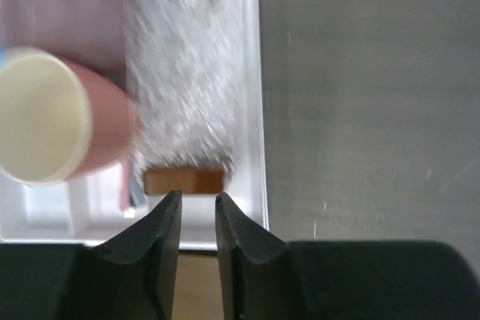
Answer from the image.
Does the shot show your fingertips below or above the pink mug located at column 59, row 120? Below.
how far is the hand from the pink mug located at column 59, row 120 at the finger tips Approx. 11.6 centimeters.
